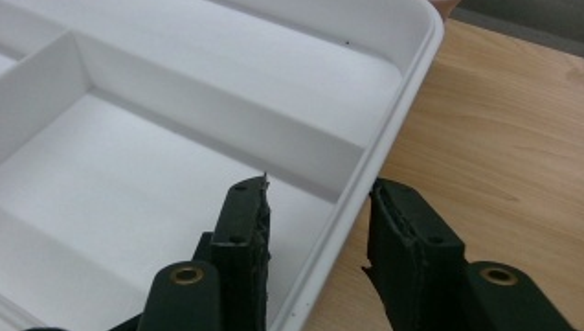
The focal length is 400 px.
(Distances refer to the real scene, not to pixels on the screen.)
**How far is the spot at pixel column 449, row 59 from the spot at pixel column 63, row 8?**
Roughly 28.4 cm in a straight line.

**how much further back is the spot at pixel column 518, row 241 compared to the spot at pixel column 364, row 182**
My estimate is 14.9 cm.

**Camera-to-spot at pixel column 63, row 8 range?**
I'd estimate 18.9 cm.

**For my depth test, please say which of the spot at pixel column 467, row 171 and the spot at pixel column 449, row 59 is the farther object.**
Farther: the spot at pixel column 449, row 59

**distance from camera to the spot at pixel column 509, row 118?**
It's 29.9 cm away.

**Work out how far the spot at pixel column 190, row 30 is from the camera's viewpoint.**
Somewhere near 18.2 cm.

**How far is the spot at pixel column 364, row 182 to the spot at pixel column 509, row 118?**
It comes to 26.1 cm.

